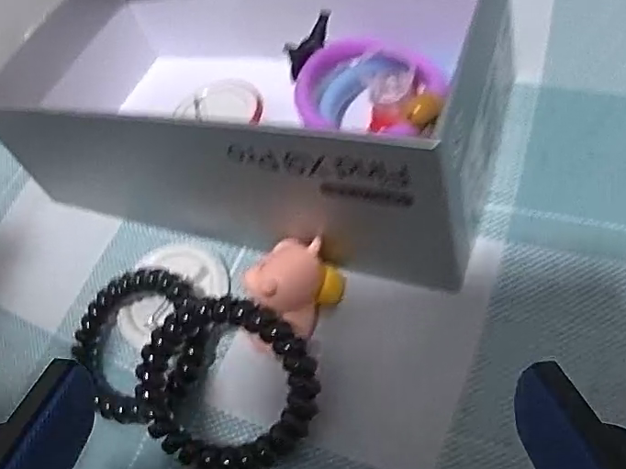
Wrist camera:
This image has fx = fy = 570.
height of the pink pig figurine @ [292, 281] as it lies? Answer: It's 20 mm tall.
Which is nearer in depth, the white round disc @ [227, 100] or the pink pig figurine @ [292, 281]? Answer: Going with the pink pig figurine.
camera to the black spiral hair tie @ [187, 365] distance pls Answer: I'd say 160 mm.
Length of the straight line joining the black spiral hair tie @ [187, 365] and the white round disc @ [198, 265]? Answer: The distance is about 40 mm.
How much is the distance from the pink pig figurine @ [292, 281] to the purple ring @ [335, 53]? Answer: My estimate is 88 mm.
